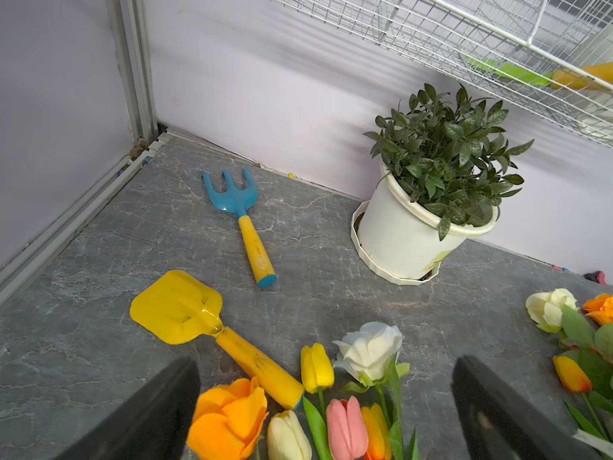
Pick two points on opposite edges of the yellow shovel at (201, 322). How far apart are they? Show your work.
Real size ≈ 19.2 cm
Endpoints: (146, 289), (302, 384)
Size in pixels = √((302 − 146)² + (384 − 289)²) = 183 px
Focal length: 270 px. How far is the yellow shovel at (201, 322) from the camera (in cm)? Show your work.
Depth = focal length × real size ÷ size in pixels = 270 × 19.2 ÷ 183 = 28.3 cm
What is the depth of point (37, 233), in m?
0.33
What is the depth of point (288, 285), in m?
0.36
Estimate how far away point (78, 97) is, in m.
0.35
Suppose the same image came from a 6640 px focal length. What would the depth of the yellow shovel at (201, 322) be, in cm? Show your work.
Depth = focal length × real size ÷ size in pixels = 6640 × 19.2 ÷ 183 = 696.7 cm
